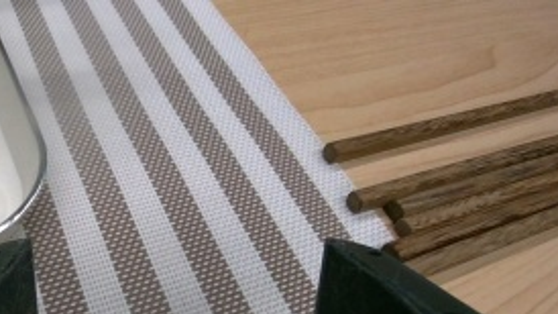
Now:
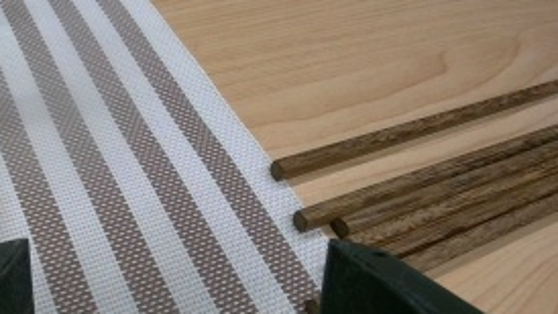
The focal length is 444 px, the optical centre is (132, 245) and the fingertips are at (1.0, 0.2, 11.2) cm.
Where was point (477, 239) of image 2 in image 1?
[533, 227]
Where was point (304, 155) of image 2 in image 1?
[358, 139]
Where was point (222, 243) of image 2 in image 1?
[277, 221]
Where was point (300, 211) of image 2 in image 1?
[354, 192]
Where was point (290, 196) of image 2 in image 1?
[343, 179]
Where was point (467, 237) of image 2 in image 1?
[522, 225]
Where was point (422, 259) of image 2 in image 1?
[477, 244]
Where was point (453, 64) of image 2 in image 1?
[502, 59]
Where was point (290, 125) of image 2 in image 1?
[340, 111]
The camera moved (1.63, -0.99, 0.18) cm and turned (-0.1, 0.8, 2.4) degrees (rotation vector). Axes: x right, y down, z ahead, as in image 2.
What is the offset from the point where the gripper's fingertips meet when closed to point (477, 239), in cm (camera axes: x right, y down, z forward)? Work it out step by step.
In image 1: (533, 227)
Lens distortion: small
With the camera's turn undone = (533, 227) rotated by (0.1, -0.8, -2.4) degrees = (521, 210)
Disparity in x = 521 - 477 = 44 px
Pixels from centre = 521 - 132 = 389 px
Depth = (focal length × move right - pixels from centre × move ahead) / disparity = (444 × 1.63 - 389 × 0.18) / 44 = (723.72 - 70.02) / 44 = 653.7 / 44 = 14.9 cm
Right of the camera = (x - centre x) × depth / focal length = (477 - 132) × 14.9 / 444 = 11.6 cm
Down from the camera = (y - centre y) × depth / focal length = (239 - 245) × 14.9 / 444 = -0.2 cm
From the fingertips = (right, down, depth) - fingertips = (11.6, -0.2, 14.9) - (1.0, 0.2, 11.2) = (10.6, -0.4, 3.7) cm
If I closed now, would that point be between the fingertips? no
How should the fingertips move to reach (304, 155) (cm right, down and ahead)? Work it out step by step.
In image 1: (358, 139)
Lens distortion: small
With the camera's turn undone = (358, 139) rotated by (0.1, -0.8, -2.4) degrees = (346, 130)
Disparity in x = 346 - 304 = 42 px
Pixels from centre = 346 - 132 = 214 px
Depth = (focal length × move right - pixels from centre × move ahead) / disparity = (444 × 1.63 - 214 × 0.18) / 42 = (723.72 - 38.52) / 42 = 685.2 / 42 = 16.3 cm
Right of the camera = (x - centre x) × depth / focal length = (304 - 132) × 16.3 / 444 = 6.3 cm
Down from the camera = (y - centre y) × depth / focal length = (155 - 245) × 16.3 / 444 = -3.3 cm
From the fingertips = (right, down, depth) - fingertips = (6.3, -3.3, 16.3) - (1.0, 0.2, 11.2) = (5.3, -3.5, 5.1) cm
If I closed now, would that point be between the fingertips? no
